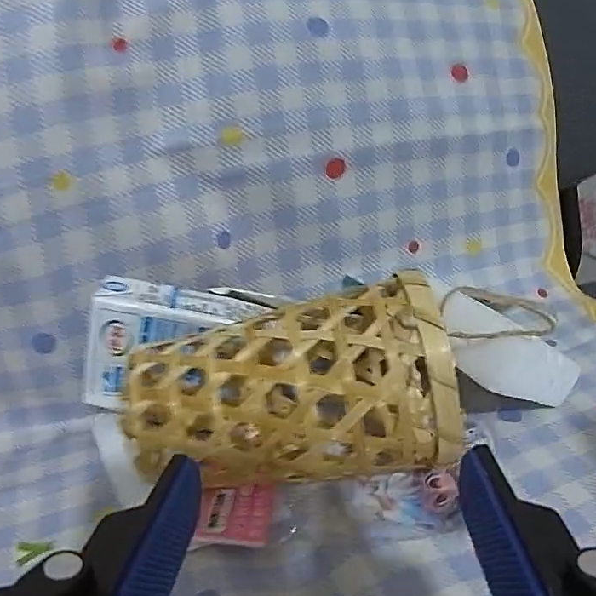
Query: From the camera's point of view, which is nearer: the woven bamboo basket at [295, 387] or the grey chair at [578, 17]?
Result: woven bamboo basket
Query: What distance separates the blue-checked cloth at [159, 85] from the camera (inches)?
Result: 10.9
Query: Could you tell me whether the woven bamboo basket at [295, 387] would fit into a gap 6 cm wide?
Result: no
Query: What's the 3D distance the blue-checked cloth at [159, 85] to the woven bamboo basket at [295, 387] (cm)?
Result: 20.7
